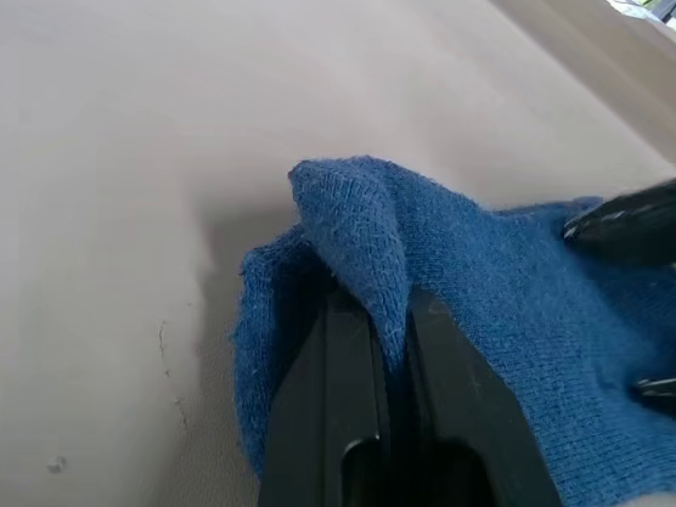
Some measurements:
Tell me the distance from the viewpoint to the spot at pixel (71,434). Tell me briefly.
The camera sees the spot at pixel (71,434) at a depth of 0.074 m.
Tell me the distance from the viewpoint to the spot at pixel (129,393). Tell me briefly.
The camera sees the spot at pixel (129,393) at a depth of 0.081 m.
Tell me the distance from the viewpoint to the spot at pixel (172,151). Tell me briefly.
The camera sees the spot at pixel (172,151) at a depth of 0.118 m.
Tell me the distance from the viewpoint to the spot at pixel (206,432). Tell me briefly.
The camera sees the spot at pixel (206,432) at a depth of 0.081 m.
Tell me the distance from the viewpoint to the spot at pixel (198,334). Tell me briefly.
The camera sees the spot at pixel (198,334) at a depth of 0.091 m.
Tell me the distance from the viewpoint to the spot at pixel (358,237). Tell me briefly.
The camera sees the spot at pixel (358,237) at a depth of 0.085 m.
